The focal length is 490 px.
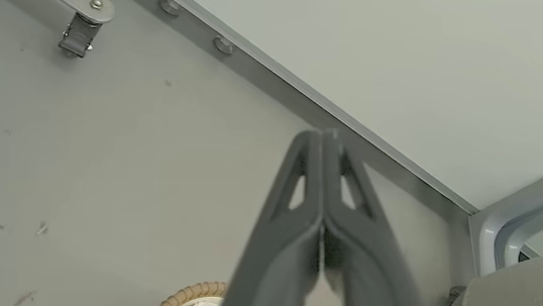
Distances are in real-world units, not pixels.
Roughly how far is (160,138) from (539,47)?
0.561 meters

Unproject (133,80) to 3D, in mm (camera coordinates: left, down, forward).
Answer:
(197, -105, 721)

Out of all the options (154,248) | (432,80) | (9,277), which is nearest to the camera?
(9,277)

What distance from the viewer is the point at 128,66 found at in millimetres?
731

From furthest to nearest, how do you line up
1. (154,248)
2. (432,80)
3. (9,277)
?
(432,80) → (154,248) → (9,277)

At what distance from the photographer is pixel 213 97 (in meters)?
0.800

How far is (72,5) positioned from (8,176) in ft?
0.749

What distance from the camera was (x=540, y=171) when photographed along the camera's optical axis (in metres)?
0.835

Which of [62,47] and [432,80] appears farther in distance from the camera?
[432,80]

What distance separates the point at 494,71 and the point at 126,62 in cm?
55.2

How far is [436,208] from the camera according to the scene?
99.0 cm

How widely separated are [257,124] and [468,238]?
52.3 centimetres

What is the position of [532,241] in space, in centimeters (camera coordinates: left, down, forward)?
(-53.3, 18.1, 95.4)

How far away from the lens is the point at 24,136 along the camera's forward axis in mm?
584

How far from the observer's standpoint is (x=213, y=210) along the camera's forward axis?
0.683 meters

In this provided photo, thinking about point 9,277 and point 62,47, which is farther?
point 62,47

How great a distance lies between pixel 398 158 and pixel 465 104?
160 millimetres

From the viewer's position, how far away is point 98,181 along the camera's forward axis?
1.994 feet

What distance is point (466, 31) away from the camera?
69.3 centimetres

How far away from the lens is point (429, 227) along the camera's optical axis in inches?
37.00

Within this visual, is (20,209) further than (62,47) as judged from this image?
No

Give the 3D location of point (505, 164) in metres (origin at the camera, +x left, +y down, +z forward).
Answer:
(-0.416, 0.019, 0.838)

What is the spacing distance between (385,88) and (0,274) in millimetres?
582
